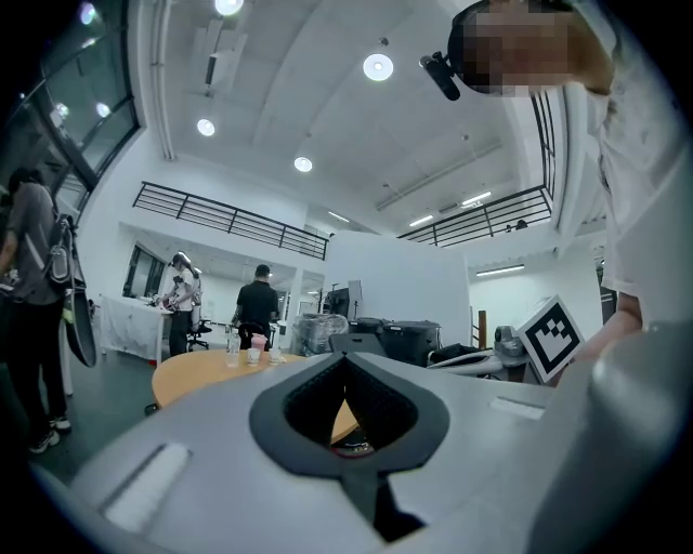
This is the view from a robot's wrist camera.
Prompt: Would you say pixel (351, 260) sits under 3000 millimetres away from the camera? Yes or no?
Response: no

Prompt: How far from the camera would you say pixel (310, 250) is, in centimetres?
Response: About 527.7 centimetres from the camera.

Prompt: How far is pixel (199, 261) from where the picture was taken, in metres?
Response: About 4.949 metres.

